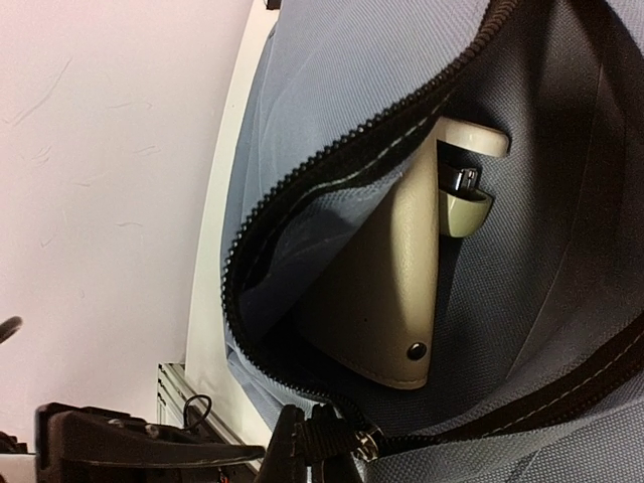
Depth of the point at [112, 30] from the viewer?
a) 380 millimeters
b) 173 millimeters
a
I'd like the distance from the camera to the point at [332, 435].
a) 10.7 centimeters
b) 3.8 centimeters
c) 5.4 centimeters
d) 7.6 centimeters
d
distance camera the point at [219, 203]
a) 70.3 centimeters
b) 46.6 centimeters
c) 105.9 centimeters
b
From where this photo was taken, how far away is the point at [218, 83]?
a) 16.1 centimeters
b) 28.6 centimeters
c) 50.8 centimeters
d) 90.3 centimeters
c
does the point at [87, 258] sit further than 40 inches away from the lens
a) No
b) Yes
a
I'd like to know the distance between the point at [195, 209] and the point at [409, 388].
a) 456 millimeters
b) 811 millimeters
a
